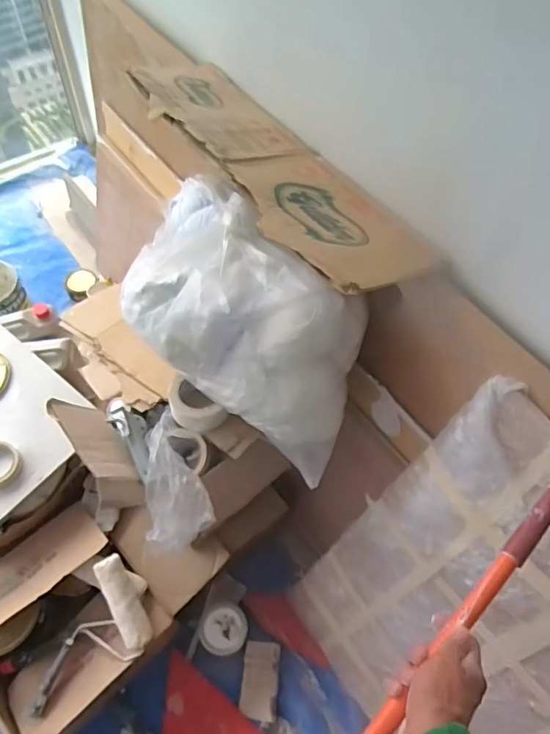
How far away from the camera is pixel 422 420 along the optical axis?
3.267 ft

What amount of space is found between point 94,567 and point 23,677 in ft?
0.897

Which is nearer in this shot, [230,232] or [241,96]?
[230,232]

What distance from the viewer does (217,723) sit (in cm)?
118.4

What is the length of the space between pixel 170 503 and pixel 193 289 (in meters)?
0.341

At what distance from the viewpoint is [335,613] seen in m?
1.188

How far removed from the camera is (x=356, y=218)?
84.9 centimetres

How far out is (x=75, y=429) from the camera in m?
0.881

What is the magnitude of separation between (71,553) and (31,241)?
4.166ft

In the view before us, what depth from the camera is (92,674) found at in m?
1.059

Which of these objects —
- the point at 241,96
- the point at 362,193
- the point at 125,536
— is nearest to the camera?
the point at 362,193

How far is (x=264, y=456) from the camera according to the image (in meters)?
1.019

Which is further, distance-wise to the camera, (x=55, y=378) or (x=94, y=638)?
(x=55, y=378)

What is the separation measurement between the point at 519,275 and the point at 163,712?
3.885 ft

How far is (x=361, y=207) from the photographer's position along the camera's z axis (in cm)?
87.2

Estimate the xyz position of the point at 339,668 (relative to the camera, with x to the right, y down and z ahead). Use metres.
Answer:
(0.153, 0.707, 1.245)

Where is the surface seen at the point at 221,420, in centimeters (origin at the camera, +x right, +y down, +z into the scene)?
(-9.4, 9.4, 93.3)

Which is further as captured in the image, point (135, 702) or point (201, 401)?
point (135, 702)

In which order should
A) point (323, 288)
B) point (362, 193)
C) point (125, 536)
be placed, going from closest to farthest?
1. point (323, 288)
2. point (362, 193)
3. point (125, 536)

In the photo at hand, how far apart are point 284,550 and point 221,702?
356 mm

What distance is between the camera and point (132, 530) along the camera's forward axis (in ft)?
3.865

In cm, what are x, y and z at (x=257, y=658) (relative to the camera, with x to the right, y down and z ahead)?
(-4.1, 67.2, 122.1)

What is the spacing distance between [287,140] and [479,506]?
700mm
